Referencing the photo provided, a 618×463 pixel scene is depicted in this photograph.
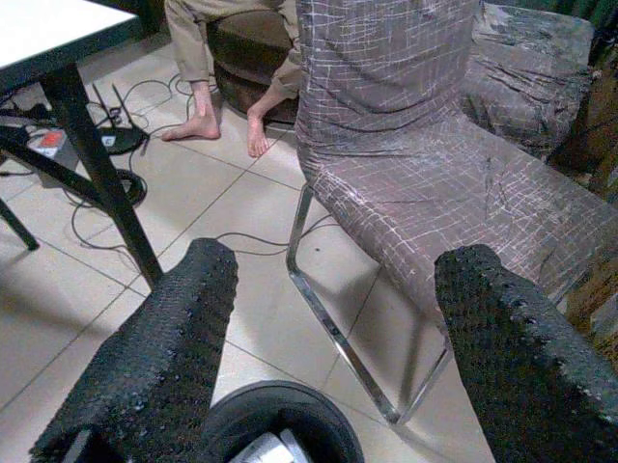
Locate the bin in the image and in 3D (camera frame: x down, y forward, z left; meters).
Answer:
[271,424], at (0.340, 0.673, 0.065)

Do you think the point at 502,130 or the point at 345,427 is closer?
the point at 345,427

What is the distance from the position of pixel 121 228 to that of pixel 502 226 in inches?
21.19

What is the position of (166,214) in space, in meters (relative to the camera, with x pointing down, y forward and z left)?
(-0.033, 1.131, 0.410)

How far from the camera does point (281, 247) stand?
1.062 m

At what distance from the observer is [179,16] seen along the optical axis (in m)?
1.166

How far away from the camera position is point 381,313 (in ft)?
3.068

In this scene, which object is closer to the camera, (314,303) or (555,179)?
(555,179)

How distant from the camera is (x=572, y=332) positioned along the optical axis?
66mm

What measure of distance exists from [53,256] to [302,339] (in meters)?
0.685

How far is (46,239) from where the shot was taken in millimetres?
1058

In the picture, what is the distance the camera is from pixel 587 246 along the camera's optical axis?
573 millimetres

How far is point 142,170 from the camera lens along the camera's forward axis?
1.260 metres

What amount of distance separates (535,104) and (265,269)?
2.342 feet

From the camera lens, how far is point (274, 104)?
1.235m

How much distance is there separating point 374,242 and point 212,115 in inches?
37.45

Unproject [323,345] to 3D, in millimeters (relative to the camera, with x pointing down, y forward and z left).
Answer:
(267, 881, -30)

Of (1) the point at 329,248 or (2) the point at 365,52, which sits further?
(1) the point at 329,248
